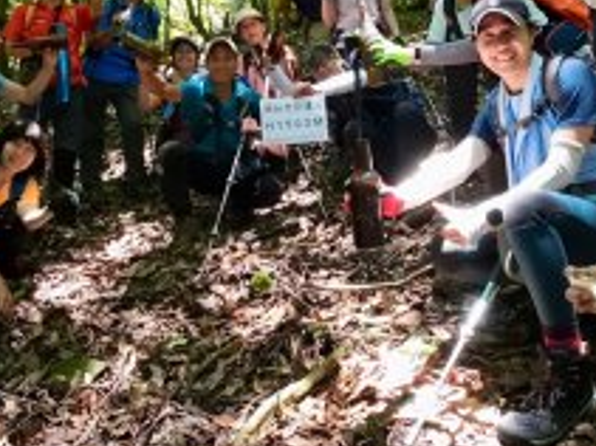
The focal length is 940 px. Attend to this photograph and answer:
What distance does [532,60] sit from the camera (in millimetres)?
4259

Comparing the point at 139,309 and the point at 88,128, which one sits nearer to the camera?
the point at 139,309

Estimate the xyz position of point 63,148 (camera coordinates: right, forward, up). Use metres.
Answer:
(-2.05, 8.24, 0.66)

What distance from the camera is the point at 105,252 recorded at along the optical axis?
7.25 meters

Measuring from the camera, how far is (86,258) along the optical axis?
7186mm

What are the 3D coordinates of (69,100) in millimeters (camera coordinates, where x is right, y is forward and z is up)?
(-1970, 8092, 1066)

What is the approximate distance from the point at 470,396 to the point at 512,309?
22.3 inches

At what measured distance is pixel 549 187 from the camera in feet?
12.6

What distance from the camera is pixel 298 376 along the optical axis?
15.8 ft

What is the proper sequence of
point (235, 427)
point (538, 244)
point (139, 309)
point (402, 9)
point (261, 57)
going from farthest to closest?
1. point (402, 9)
2. point (261, 57)
3. point (139, 309)
4. point (235, 427)
5. point (538, 244)

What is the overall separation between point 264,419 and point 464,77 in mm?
3110

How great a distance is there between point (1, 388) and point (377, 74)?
10.2 feet

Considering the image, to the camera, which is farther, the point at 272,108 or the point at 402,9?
the point at 402,9

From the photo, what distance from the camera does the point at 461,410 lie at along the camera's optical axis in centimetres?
414

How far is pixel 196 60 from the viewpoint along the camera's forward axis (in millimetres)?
8675

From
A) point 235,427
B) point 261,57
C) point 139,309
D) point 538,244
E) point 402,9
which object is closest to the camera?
point 538,244

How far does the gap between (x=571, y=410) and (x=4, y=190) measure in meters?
4.16

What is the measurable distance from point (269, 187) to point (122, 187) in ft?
6.32

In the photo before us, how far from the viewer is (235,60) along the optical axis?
25.1 feet

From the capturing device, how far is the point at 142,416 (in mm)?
4834

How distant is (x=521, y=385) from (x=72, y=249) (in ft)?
13.8

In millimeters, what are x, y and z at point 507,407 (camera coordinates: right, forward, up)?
(897, 4107, -786)
